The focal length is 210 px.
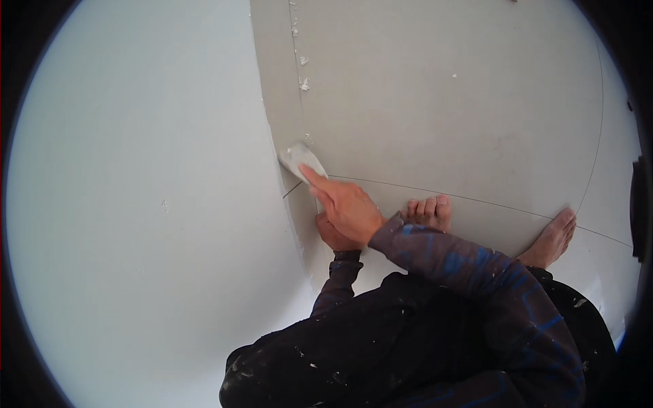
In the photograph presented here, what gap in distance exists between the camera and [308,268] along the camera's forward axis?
19.94 inches

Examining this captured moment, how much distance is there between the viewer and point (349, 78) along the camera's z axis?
29.4 cm

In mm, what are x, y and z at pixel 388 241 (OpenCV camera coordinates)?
(88, 47, 292)

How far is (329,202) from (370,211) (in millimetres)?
66

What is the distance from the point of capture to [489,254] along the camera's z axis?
0.235 metres

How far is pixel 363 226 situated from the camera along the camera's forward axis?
1.023ft

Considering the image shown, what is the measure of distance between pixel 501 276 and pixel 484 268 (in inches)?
1.24

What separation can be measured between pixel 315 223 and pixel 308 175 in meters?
0.172

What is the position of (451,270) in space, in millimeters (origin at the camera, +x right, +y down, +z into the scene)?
(176, 89, 253)

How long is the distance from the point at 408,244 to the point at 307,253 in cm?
26.9

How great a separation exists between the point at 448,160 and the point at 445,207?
0.271 feet

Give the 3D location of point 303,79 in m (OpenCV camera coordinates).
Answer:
(-0.043, -0.232, 0.323)

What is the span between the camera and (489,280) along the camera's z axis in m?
0.214

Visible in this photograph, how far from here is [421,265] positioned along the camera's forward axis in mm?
281

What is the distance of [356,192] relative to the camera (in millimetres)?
326

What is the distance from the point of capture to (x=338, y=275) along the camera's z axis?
44.9 centimetres

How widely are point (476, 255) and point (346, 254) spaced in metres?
0.297

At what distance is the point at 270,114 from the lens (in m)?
0.388
